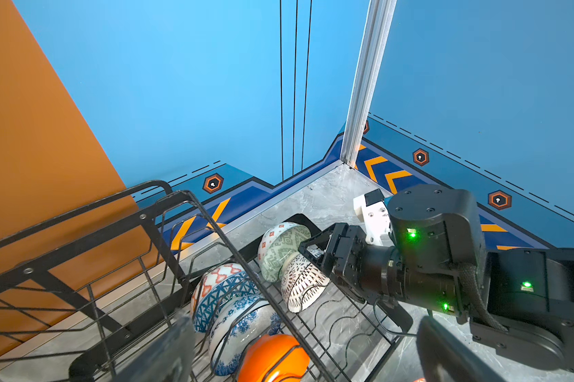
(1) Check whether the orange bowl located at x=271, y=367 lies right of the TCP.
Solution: no
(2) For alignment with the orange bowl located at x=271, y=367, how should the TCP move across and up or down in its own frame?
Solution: left by 41 millimeters and down by 205 millimeters
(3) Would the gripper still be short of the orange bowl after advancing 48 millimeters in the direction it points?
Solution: yes
